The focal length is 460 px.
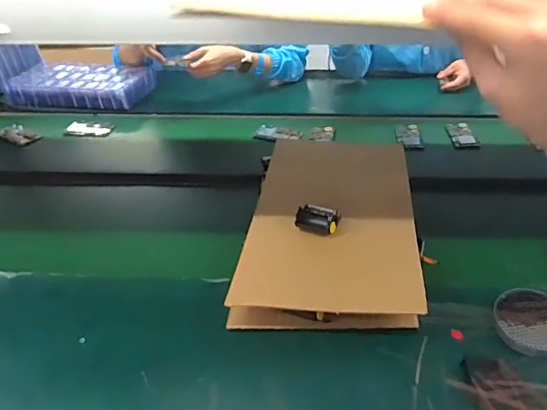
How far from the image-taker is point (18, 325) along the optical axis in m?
0.788

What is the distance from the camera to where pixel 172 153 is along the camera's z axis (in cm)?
128.5

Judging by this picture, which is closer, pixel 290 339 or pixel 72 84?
pixel 290 339

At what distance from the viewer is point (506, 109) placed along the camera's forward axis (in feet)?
1.026

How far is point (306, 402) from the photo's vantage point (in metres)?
0.661

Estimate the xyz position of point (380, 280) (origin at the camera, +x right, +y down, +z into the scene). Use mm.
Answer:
(186, 131, 770)

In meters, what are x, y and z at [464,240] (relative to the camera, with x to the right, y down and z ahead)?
(0.389, 0.073, 0.893)

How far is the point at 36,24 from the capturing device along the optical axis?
60.9 cm

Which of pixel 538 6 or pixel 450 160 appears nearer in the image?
pixel 538 6

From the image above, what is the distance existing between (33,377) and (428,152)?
0.939 m

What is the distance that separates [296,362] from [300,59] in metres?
1.066

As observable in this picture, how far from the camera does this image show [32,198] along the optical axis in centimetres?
113.3

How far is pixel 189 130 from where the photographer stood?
4.243 ft

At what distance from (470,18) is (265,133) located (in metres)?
0.944

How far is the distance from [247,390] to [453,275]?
38.9 centimetres

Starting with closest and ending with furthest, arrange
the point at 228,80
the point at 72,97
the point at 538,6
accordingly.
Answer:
the point at 538,6 < the point at 72,97 < the point at 228,80

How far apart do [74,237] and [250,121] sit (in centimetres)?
52.9

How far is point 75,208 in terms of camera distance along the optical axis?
117.2 centimetres

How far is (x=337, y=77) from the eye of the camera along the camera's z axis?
4.986ft

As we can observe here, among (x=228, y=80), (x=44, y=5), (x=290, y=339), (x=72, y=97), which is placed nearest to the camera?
(x=44, y=5)

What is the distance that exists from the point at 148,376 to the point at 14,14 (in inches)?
19.85

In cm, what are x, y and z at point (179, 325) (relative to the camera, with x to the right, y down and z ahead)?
(-14.3, 18.9, 73.7)

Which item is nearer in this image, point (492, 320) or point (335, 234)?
point (492, 320)
